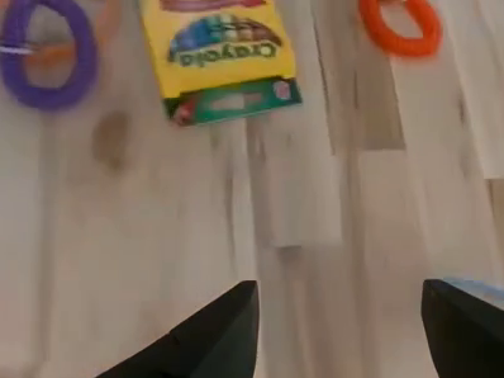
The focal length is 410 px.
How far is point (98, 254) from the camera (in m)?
0.181
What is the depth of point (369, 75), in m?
0.236
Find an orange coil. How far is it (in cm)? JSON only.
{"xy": [57, 53], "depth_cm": 20.0}
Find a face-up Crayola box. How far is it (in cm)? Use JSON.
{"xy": [223, 60], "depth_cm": 20.8}
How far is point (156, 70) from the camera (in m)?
0.203
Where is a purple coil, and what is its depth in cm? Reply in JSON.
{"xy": [43, 98], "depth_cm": 18.8}
